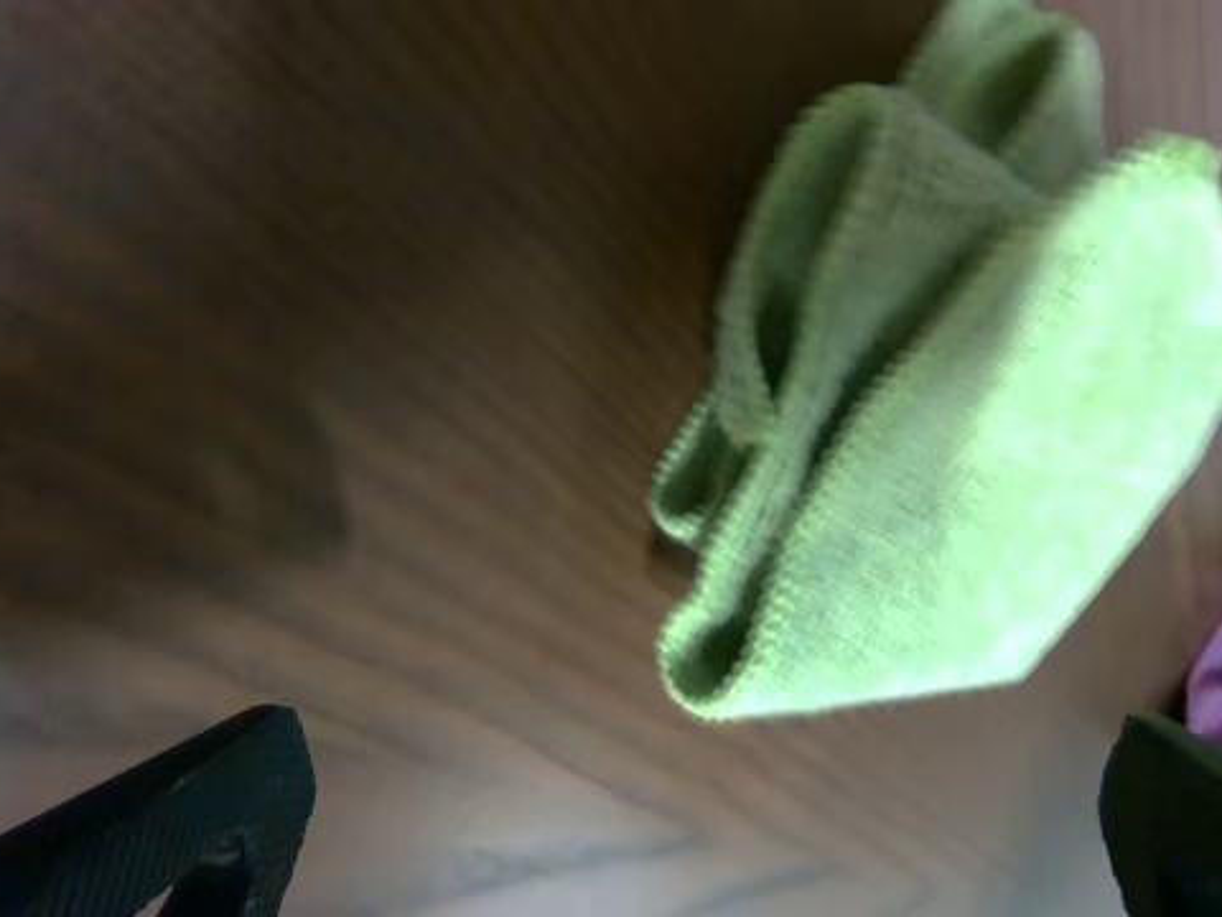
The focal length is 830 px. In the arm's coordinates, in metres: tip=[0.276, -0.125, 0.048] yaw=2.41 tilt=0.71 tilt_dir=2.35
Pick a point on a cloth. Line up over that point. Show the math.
Cloth: pixel (994, 304)
Where the gripper would land: (460, 536)
Error right in the picture ≈ 0.074 m
Error up in the picture ≈ 0.036 m
Picture right, in the arm's axes = (cos(yaw), sin(yaw)) = (cos(2.41), sin(2.41)) = (-0.744, 0.668)
Picture up, in the arm's axes = (-sin(yaw), cos(yaw)) = (-0.668, -0.744)
Move = error right · picture right + error up · picture up = 0.074 · (-0.744, 0.668) + 0.036 · (-0.668, -0.744) = (-0.079, 0.023) m
New position = tip + move = (0.276, -0.125) + (-0.079, 0.023) = (0.197, -0.102) m
Length of the move = √((-0.079)² + 0.023²) = 0.082 m
Lined up before moving (within 0.02 m)? 0.082 ≥ 0.02, so no
